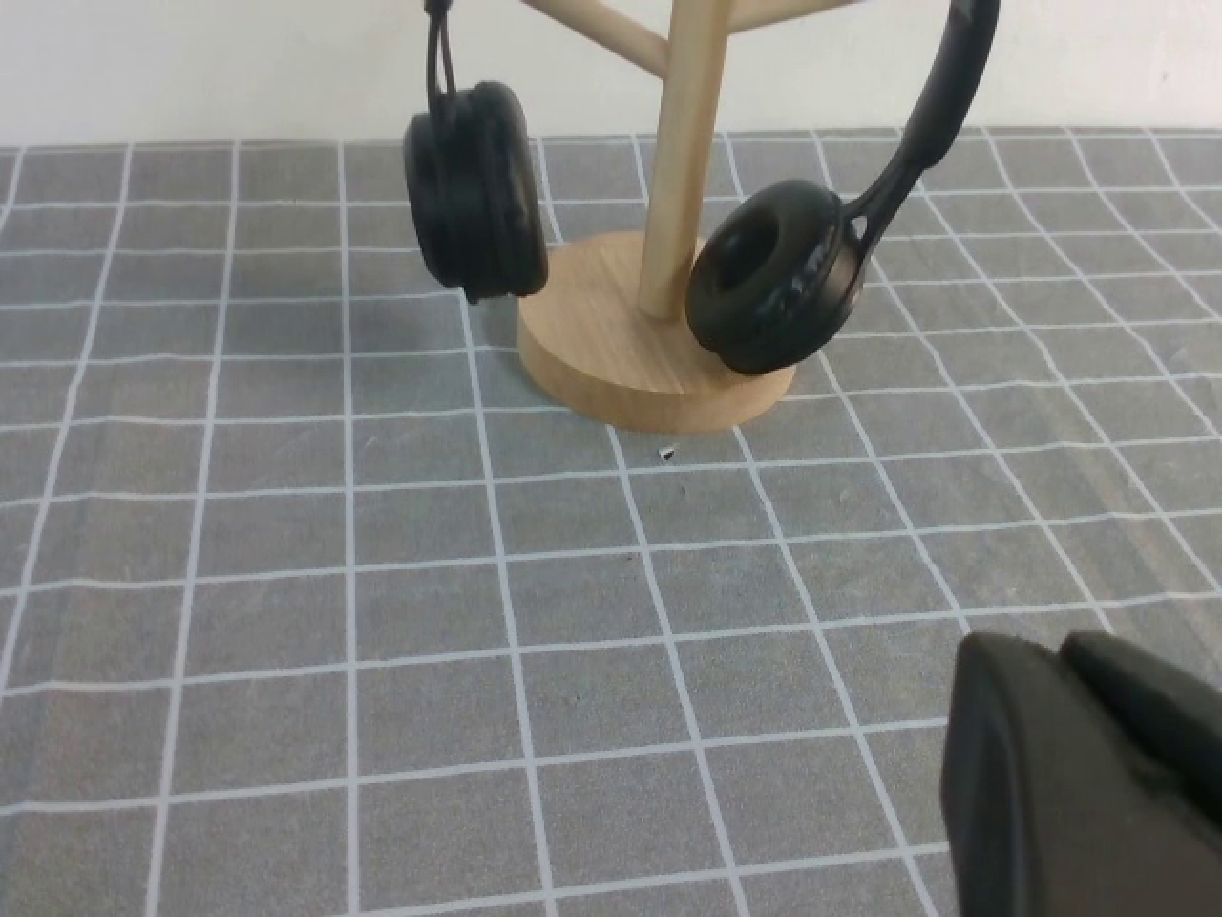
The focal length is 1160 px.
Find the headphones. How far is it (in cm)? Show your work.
Pixel: (472, 195)
Edge pixels: (404, 159), (527, 140)
Size in pixels = sqrt((527 - 404)^2 + (159 - 140)^2) = 124 px
True size ≈ 4.6 cm
Depth = focal length * true size / size in pixels = 1160 * 4.6 / 124 = 43.0 cm
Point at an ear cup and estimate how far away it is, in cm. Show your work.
Pixel: (774, 276)
Edge pixels: (708, 349), (843, 214)
Size in pixels = sqrt((843 - 708)^2 + (349 - 214)^2) = 191 px
True size ≈ 7.6 cm
Depth = focal length * true size / size in pixels = 1160 * 7.6 / 191 = 46.2 cm
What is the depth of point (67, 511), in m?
0.422
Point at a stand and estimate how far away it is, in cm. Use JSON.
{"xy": [608, 344], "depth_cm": 48.5}
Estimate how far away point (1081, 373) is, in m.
0.532
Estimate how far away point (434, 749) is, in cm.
35.6
